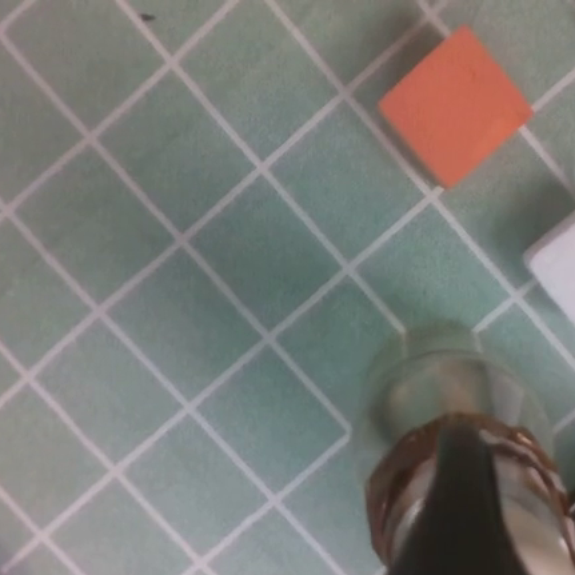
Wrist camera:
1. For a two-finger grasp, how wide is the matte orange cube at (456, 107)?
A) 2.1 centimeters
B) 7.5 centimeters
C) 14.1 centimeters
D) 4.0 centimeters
D
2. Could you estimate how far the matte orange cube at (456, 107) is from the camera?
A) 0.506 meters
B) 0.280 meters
B
